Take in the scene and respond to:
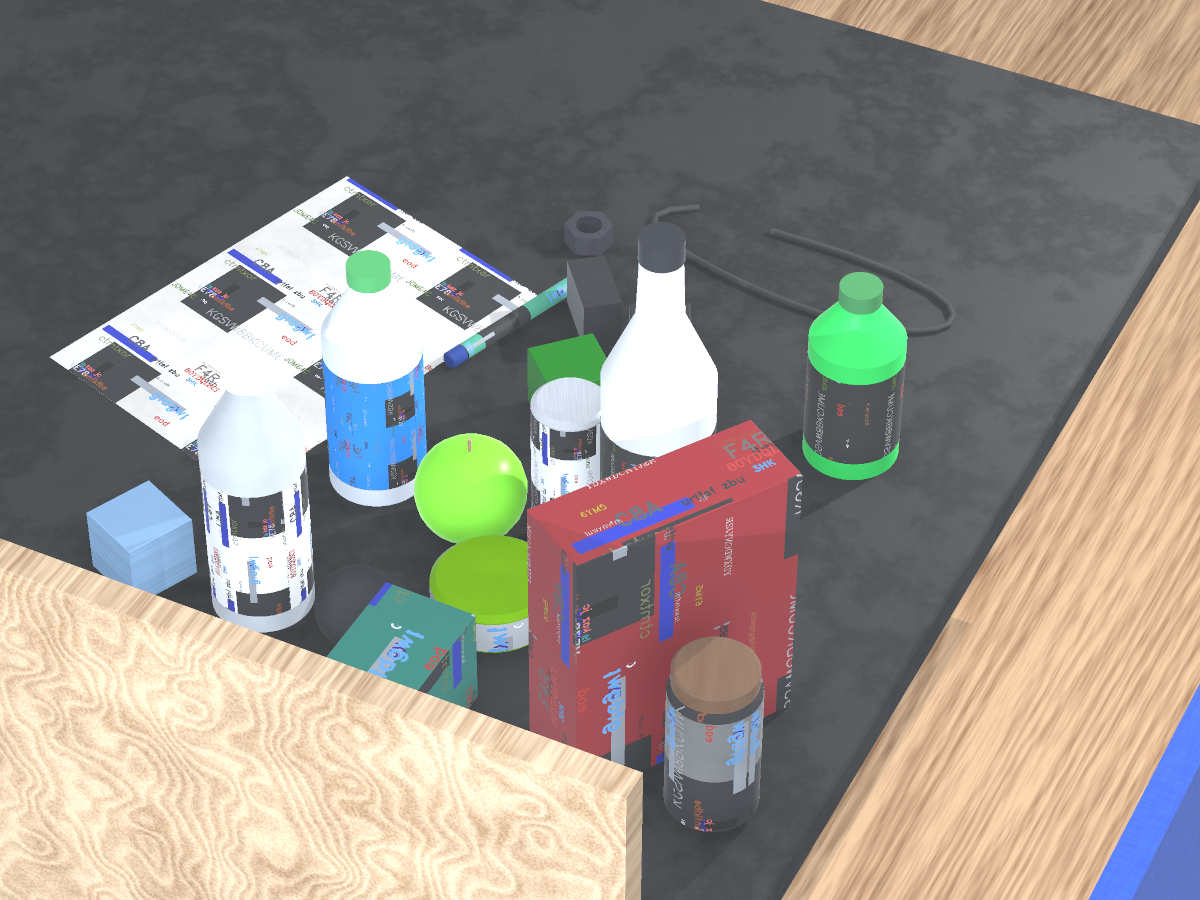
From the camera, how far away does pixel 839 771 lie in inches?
92.02

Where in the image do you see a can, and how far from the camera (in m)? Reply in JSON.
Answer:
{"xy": [487, 588], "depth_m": 2.411}

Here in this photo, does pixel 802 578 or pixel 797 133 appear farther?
pixel 797 133

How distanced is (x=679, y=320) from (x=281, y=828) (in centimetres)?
45.0

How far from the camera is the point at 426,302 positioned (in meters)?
2.684

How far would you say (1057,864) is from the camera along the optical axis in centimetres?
309.3

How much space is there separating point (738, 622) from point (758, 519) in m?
0.085

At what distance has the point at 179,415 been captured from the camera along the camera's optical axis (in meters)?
2.590

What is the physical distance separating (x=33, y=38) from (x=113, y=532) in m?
0.649

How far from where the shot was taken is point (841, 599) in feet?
8.052

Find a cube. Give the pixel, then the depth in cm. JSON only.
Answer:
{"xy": [142, 540], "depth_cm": 242.1}

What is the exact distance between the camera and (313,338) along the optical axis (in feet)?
8.705

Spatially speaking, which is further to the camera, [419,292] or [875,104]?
[875,104]

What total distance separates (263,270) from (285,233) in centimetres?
4.6

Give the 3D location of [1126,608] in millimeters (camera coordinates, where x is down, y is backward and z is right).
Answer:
(145, -3323, 483)

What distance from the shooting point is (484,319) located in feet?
8.760

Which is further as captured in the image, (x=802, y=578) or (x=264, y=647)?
(x=802, y=578)

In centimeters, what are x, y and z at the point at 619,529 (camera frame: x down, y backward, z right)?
(4.8, -220.3, 1.2)

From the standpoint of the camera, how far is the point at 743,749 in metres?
2.247
